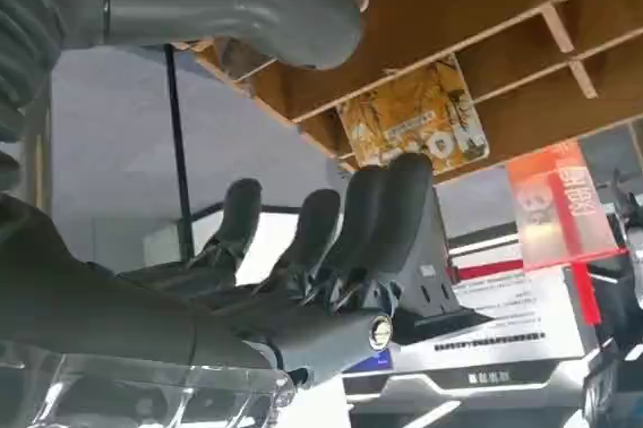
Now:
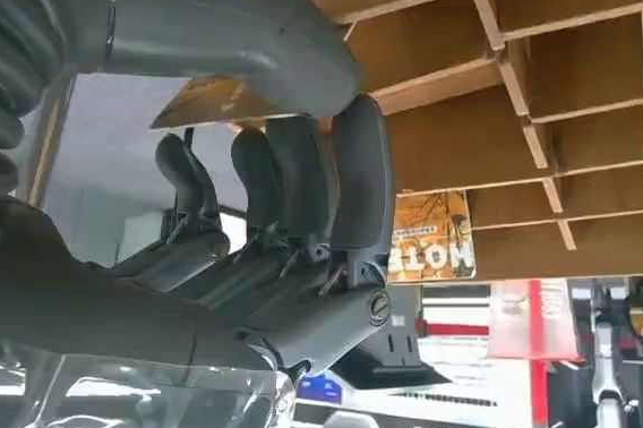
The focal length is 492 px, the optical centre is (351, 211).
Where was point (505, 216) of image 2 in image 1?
[508, 75]
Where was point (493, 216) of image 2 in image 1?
[494, 79]
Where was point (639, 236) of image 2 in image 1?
out of view
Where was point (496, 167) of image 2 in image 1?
[485, 12]
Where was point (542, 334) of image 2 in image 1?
[577, 233]
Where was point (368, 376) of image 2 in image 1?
[411, 330]
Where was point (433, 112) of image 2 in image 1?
out of view
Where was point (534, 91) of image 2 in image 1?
out of view
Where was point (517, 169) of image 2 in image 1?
[510, 6]
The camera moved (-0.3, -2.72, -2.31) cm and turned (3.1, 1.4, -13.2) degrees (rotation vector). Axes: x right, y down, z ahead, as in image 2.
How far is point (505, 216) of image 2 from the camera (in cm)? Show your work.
Same point in image 1: (508, 75)
Lens distortion: small
Corrected for the turn = (508, 75) rotated by (-3.1, -1.4, 13.2) degrees = (517, 141)
Disparity in y = 141 − 216 = -75 px
Pixels from centre = 141 − 211 = -70 px
Depth = (focal length × move down − pixels from centre × move ahead) ÷ disparity = (492 × (-2.72) − (-70) × (-2.31)) ÷ (-75) = (-1338.24 − 161.7) ÷ (-75) = -1499.94 ÷ (-75) = 20.0 cm
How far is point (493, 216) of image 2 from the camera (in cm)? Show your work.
Same point in image 1: (494, 79)
Lens distortion: small
Corrected for the turn = (494, 79) rotated by (-3.1, -1.4, 13.2) degrees = (502, 142)
Disparity in y = 142 − 216 = -74 px
Pixels from centre = 142 − 211 = -69 px
Depth = (focal length × move down − pixels from centre × move ahead) ÷ disparity = (492 × (-2.72) − (-69) × (-2.31)) ÷ (-74) = (-1338.24 − 159.39) ÷ (-74) = -1497.63 ÷ (-74) = 20.2 cm
